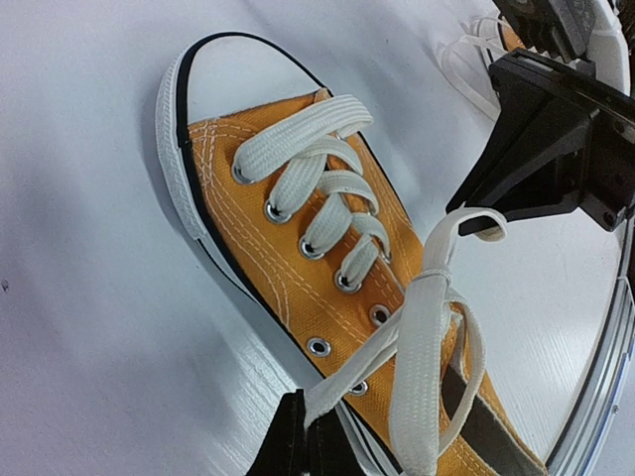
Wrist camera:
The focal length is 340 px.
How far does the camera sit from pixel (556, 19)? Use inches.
3.1 in
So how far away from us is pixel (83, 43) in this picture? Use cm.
13.5 cm
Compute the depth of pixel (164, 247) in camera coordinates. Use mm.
133 mm
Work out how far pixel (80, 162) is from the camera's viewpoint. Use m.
0.125 m
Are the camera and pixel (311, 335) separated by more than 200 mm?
no
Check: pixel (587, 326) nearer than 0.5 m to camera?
yes
